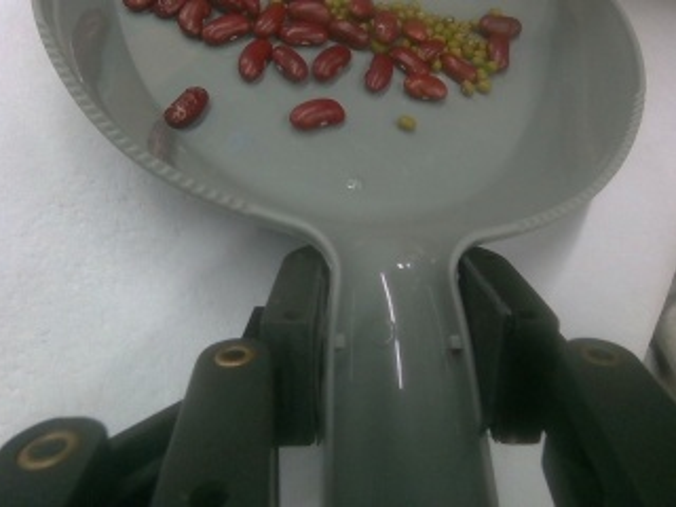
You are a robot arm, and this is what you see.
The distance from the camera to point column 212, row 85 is 16 centimetres.
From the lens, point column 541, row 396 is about 7 centimetres away.
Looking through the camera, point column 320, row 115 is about 16 centimetres away.
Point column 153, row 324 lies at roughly 12 centimetres from the camera.
